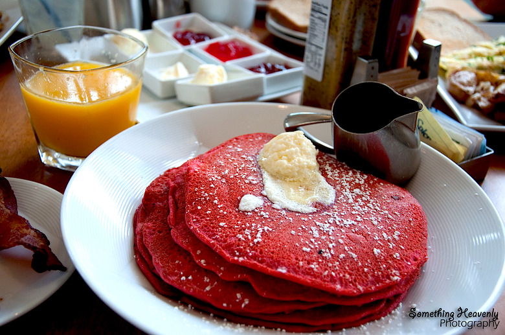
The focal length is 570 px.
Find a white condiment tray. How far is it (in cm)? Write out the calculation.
Pixel: (198, 56)
Endpoints: (149, 52), (302, 81)
Size in the image = sqrt((302 - 149)^2 + (81 - 52)^2) = 156 px
True size: about 13.8 cm
Distance from the camera = focal length * true size / size in the image = 570 * 13.8 / 156 = 50.4 cm
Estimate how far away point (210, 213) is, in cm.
30.2
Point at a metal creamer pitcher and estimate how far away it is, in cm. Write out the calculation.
Pixel: (370, 131)
Endpoints: (289, 114), (419, 148)
Size in the image = sqrt((419 - 289)^2 + (148 - 114)^2) = 134 px
True size: about 8.4 cm
Distance from the camera = focal length * true size / size in the image = 570 * 8.4 / 134 = 35.7 cm
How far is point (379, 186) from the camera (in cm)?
33.4
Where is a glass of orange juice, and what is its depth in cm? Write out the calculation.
Pixel: (78, 88)
Endpoints: (54, 166), (97, 27)
Size in the image = sqrt((97 - 54)^2 + (166 - 27)^2) = 145 px
True size: about 9.7 cm
Distance from the camera = focal length * true size / size in the image = 570 * 9.7 / 145 = 38.1 cm
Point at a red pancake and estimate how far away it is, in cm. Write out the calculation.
Pixel: (278, 245)
Endpoints: (133, 224), (423, 263)
Size in the image = sqrt((423 - 133)^2 + (263 - 224)^2) = 293 px
True size: about 15.0 cm
Distance from the camera = focal length * true size / size in the image = 570 * 15.0 / 293 = 29.2 cm
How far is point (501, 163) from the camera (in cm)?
41.9
